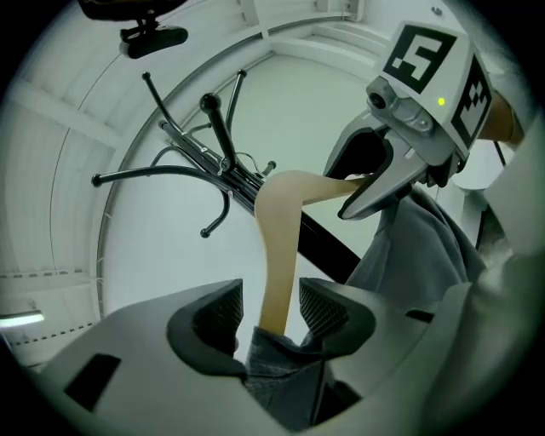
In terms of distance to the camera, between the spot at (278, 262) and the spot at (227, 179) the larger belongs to the spot at (227, 179).
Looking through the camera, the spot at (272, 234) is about 118 mm away.
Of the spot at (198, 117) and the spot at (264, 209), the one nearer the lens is the spot at (264, 209).
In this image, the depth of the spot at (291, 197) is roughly 132 mm.
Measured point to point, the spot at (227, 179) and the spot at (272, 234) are 128 mm apart.
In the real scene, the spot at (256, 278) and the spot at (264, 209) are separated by 530 mm, point to point.
